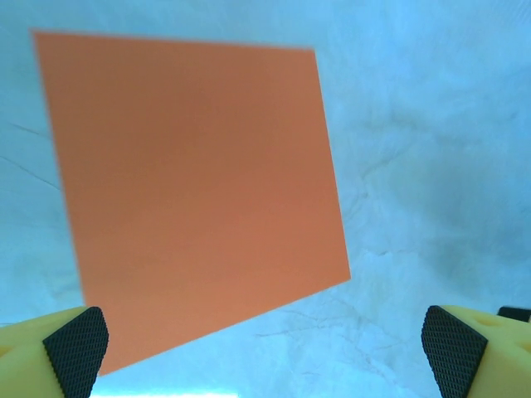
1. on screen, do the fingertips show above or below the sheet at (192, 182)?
Below.
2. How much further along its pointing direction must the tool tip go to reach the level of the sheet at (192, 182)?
Around 12.5 cm.
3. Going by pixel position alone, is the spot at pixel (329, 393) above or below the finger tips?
Below.
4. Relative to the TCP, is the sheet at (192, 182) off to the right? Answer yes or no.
No.
